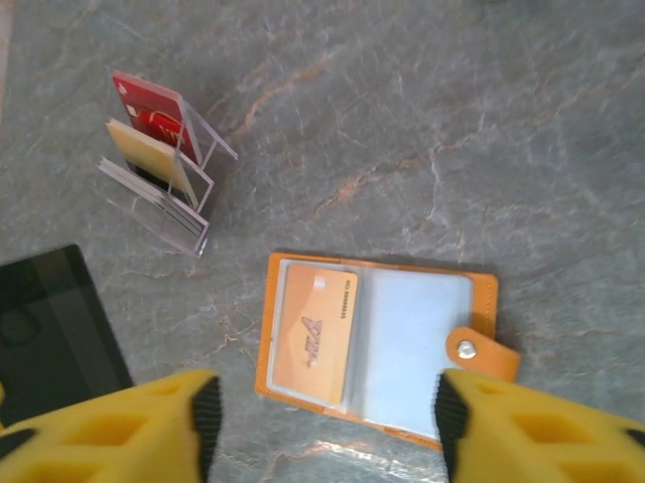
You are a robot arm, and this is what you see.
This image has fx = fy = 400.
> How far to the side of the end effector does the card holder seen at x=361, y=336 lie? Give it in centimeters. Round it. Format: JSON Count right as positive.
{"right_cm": 2}
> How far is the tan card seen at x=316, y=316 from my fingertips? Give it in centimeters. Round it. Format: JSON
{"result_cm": 17}
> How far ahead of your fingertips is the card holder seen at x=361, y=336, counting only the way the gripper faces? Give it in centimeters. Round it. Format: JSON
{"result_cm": 13}
